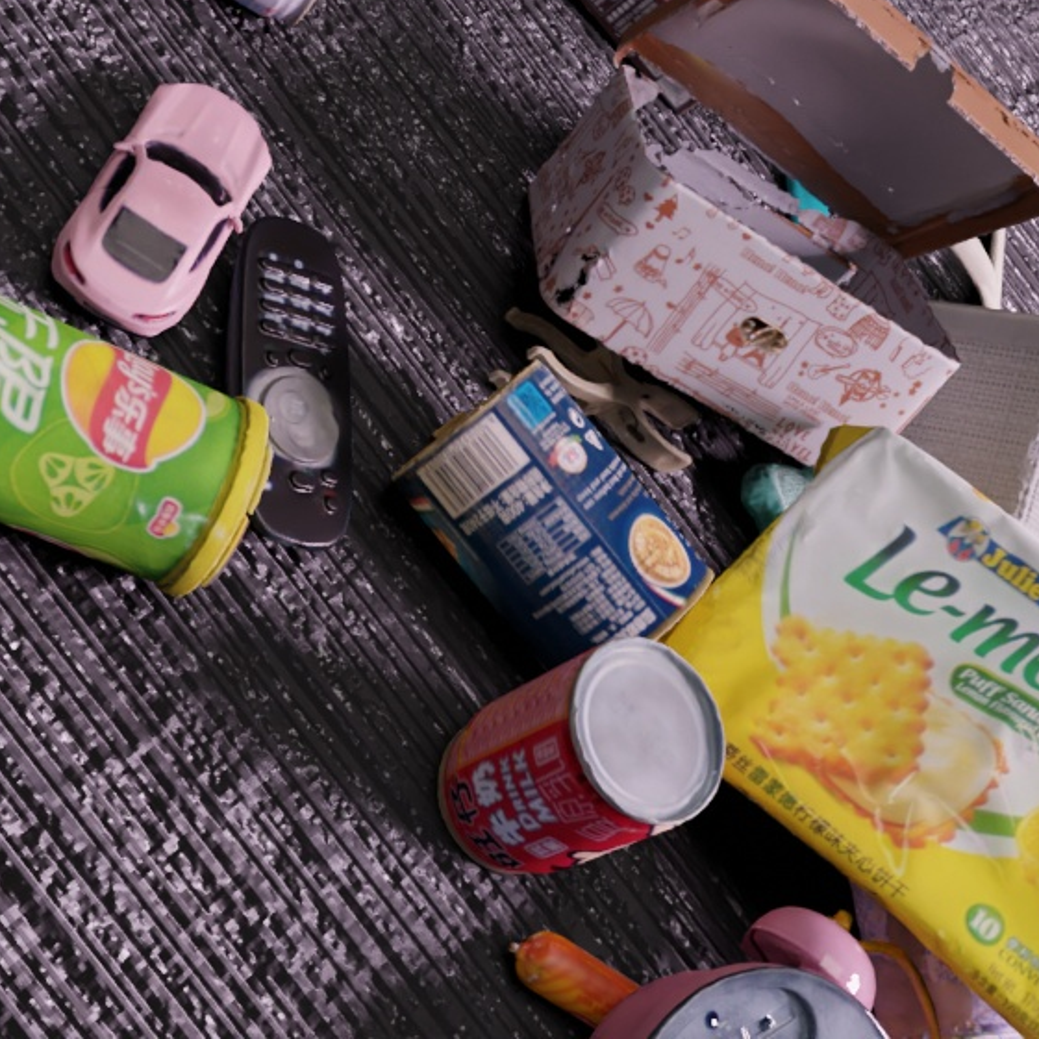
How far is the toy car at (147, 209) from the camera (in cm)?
64.4
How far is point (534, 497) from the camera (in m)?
0.62
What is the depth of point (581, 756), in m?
0.57
